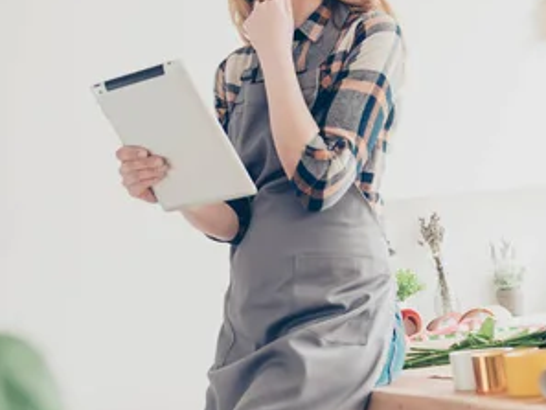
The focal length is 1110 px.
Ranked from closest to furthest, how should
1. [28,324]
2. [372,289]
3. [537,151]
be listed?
[372,289] → [28,324] → [537,151]

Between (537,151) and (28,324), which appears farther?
(537,151)

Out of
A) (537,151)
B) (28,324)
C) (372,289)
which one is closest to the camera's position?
(372,289)

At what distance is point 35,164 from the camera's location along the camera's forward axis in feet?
8.66

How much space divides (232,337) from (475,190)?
1.50m

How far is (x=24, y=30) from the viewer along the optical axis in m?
2.68

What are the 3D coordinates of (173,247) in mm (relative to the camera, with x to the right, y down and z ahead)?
(-241, 102, 2714)

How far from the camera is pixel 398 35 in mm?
1625

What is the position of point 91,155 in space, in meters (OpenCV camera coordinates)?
(-0.44, -0.12, 2.68)

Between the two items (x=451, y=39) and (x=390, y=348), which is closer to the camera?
(x=390, y=348)

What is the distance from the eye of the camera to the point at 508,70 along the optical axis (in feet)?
10.1

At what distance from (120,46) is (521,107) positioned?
3.68 ft

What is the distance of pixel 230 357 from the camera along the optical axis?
164 cm

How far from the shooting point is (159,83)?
151 centimetres

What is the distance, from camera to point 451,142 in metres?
2.99

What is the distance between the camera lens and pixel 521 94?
10.1 ft

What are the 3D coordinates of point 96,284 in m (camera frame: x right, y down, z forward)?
(-0.42, 0.19, 2.65)

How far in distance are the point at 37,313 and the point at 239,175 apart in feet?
4.05

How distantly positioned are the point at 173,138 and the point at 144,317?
116cm

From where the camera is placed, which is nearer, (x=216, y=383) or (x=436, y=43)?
(x=216, y=383)

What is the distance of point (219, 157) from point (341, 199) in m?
0.19

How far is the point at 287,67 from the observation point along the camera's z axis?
61.5 inches

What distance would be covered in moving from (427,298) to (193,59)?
2.93ft
